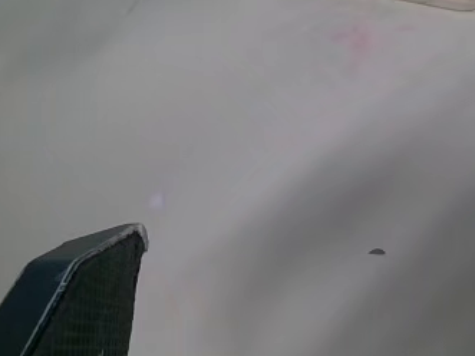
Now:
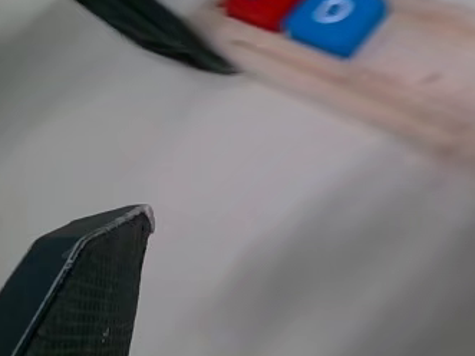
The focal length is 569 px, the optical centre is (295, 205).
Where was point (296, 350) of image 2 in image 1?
[218, 201]
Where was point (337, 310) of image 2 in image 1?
[255, 169]
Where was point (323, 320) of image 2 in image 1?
[243, 177]
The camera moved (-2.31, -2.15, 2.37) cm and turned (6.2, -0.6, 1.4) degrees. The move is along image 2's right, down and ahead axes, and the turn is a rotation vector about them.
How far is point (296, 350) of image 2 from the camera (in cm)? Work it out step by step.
Match in image 1: (218, 201)
Lens distortion: small
With the camera's turn undone = (218, 201) rotated by (-6.2, 0.6, -1.4) degrees = (224, 265)
Parallax in y = 265 - 350 = -85 px
Pixels from centre = 265 - 205 = 60 px
Depth = (focal length * move down - pixels from centre * move ahead) / parallax = (569 * (-2.15) - 60 * 2.37) / (-85) = (-1223.35 - 142.2) / (-85) = -1365.55 / (-85) = 16.1 cm
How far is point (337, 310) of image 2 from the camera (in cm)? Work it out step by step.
Match in image 1: (255, 169)
Lens distortion: small
With the camera's turn undone = (255, 169) rotated by (-6.2, 0.6, -1.4) degrees = (261, 232)
Parallax in y = 232 - 310 = -78 px
Pixels from centre = 232 - 205 = 27 px
Depth = (focal length * move down - pixels from centre * move ahead) / parallax = (569 * (-2.15) - 27 * 2.37) / (-78) = (-1223.35 - 63.99) / (-78) = -1287.34 / (-78) = 16.5 cm
